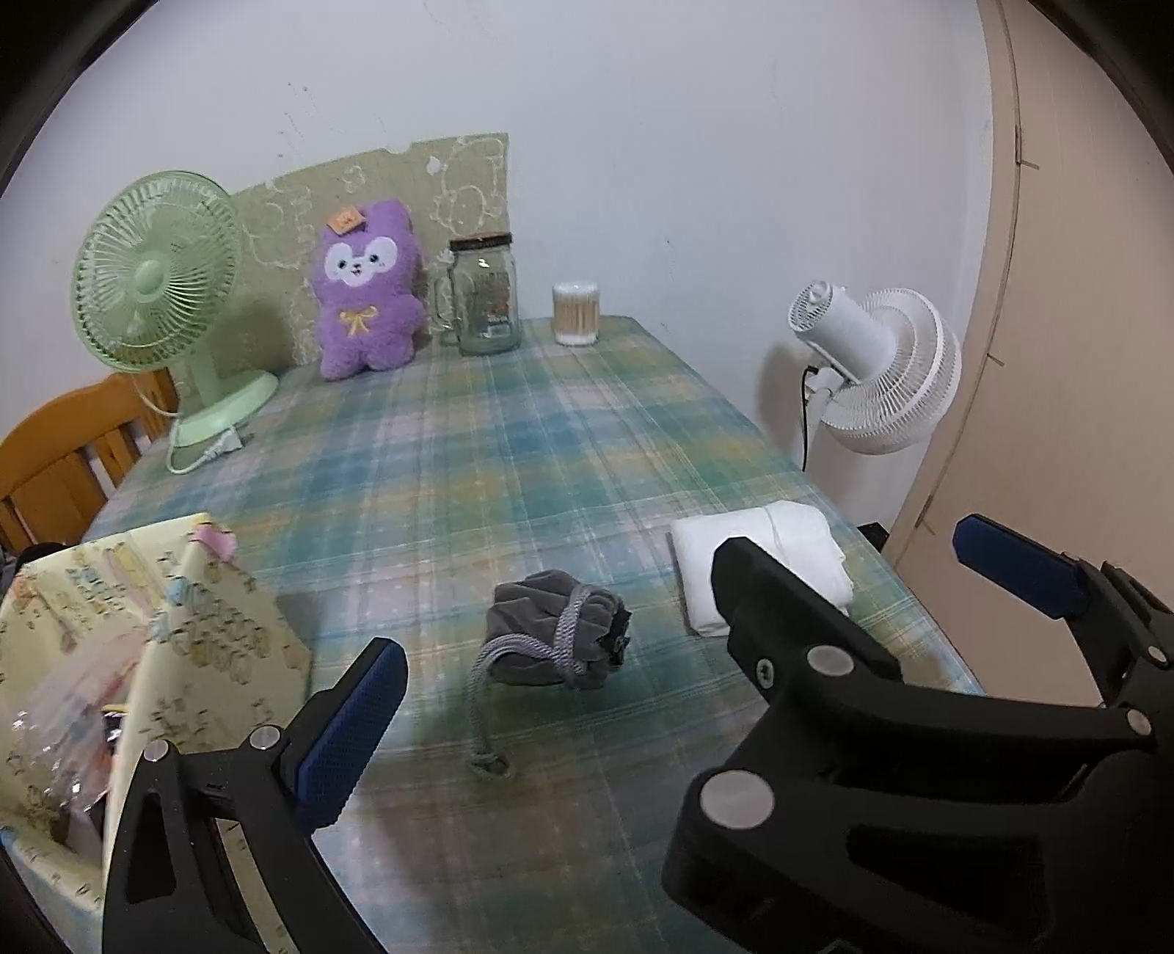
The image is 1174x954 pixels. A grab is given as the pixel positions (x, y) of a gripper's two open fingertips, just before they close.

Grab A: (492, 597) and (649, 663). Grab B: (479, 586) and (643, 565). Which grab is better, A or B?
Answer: A

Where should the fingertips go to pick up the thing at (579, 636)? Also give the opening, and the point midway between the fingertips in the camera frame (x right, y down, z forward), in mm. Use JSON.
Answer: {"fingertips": [[466, 658], [654, 637]], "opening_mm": 85, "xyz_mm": [-14, 61, 195]}

